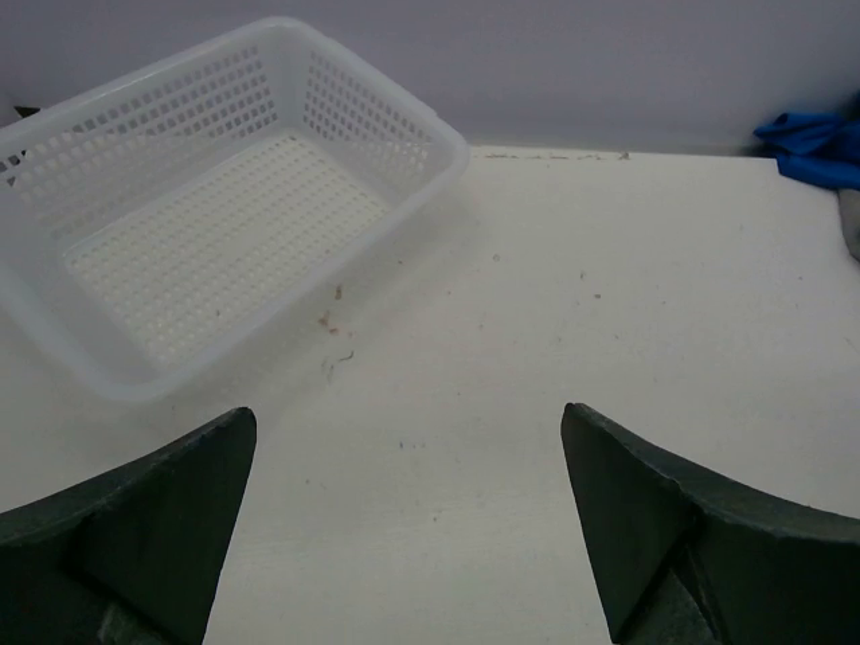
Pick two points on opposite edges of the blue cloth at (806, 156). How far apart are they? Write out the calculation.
True size ≈ 8.2 cm
Edge pixels: (806, 182), (808, 115)
Size in the image = √((808 − 806)² + (182 − 115)²) = 67 px
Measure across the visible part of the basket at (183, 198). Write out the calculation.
True size ≈ 34.9 cm
Edge pixels: (13, 316), (360, 61)
Size in the image = √((360 − 13)² + (316 − 61)²) = 431 px
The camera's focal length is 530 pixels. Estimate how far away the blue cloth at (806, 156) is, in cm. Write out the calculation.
Distance = focal length × true size / size in the image = 530 × 8.2 / 67 = 64.9 cm
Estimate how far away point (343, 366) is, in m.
0.452
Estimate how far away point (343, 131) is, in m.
0.538
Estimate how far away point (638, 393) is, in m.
0.478
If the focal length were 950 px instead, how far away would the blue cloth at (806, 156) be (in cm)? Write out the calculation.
Distance = focal length × true size / size in the image = 950 × 8.2 / 67 = 116.3 cm
